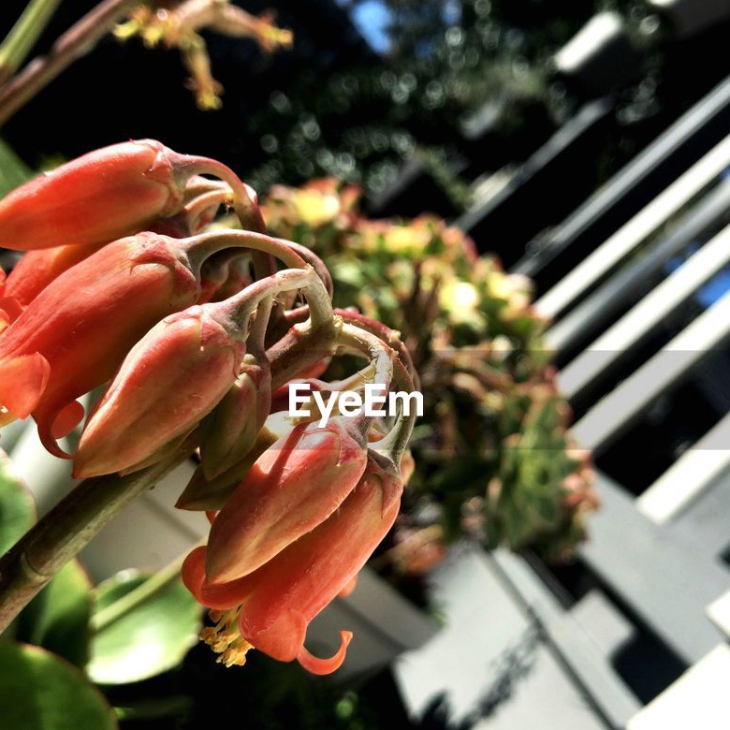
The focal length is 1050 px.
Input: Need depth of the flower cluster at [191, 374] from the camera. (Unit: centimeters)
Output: ~9.9 centimeters
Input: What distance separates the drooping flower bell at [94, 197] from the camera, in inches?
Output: ~4.3 inches
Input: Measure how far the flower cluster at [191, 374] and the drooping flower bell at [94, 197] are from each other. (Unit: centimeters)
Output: ~2.5 centimeters
